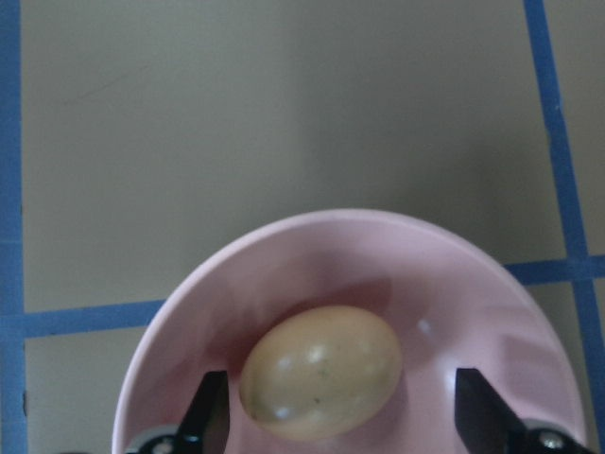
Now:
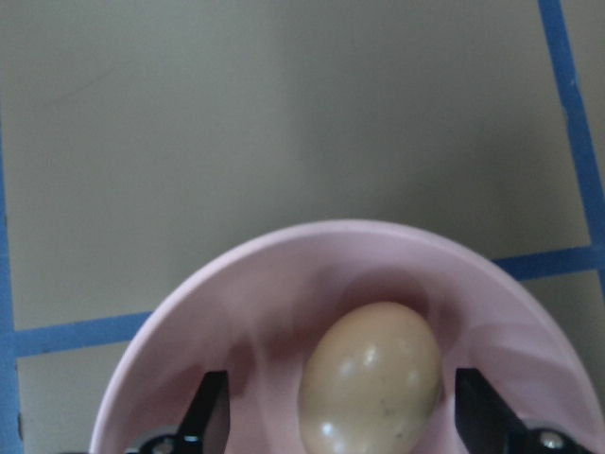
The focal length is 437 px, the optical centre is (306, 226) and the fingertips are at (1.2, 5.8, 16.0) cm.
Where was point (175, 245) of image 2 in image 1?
[181, 238]
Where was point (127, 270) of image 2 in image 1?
[134, 260]
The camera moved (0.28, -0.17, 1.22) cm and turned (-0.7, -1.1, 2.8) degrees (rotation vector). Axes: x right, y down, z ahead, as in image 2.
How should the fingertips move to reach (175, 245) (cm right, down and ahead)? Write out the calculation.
Same point in image 1: (181, 238)
Lens distortion: small
With the camera's turn undone = (181, 238) rotated by (0.7, 1.1, -2.8) degrees = (191, 238)
Disparity in x = 191 - 175 = 16 px
Pixels from centre = 191 - 306 = -115 px
Depth = (focal length * move right - pixels from centre * move ahead) / disparity = (437 * 0.28 - (-115) * 1.22) / 16 = (122.36 - (-140.3)) / 16 = 262.66 / 16 = 16.4 cm
Right of the camera = (x - centre x) * depth / focal length = (175 - 306) * 16.4 / 437 = -4.9 cm
Down from the camera = (y - centre y) * depth / focal length = (245 - 226) * 16.4 / 437 = 0.7 cm
Offset = (right, down, depth) - fingertips = (-4.9, 0.7, 16.4) - (1.2, 5.8, 16.0) = (-6.1, -5.1, 0.4) cm
Between the fingers? no
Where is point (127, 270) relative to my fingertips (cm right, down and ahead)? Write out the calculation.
Same point in image 1: (134, 260)
Lens distortion: small
With the camera's turn undone = (134, 260) rotated by (0.7, 1.1, -2.8) degrees = (145, 262)
Disparity in x = 145 - 127 = 18 px
Pixels from centre = 145 - 306 = -161 px
Depth = (focal length * move right - pixels from centre * move ahead) / disparity = (437 * 0.28 - (-161) * 1.22) / 18 = (122.36 - (-196.42)) / 18 = 318.78 / 18 = 17.7 cm
Right of the camera = (x - centre x) * depth / focal length = (127 - 306) * 17.7 / 437 = -7.3 cm
Down from the camera = (y - centre y) * depth / focal length = (270 - 226) * 17.7 / 437 = 1.8 cm
Offset = (right, down, depth) - fingertips = (-7.3, 1.8, 17.7) - (1.2, 5.8, 16.0) = (-8.5, -4.0, 1.7) cm
Between the fingers? no
